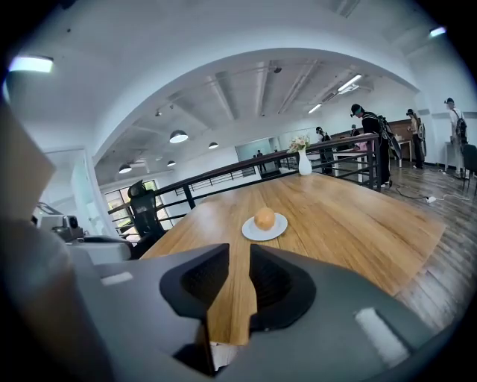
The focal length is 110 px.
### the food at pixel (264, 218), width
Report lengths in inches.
It measures about 2.7 in.

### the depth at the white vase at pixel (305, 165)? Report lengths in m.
About 0.789 m.

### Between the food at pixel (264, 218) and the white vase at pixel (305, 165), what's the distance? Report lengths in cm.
68.6 cm

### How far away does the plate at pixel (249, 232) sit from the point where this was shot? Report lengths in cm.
About 35.1 cm.

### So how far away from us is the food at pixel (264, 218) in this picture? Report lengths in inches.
Close to 13.0 in.

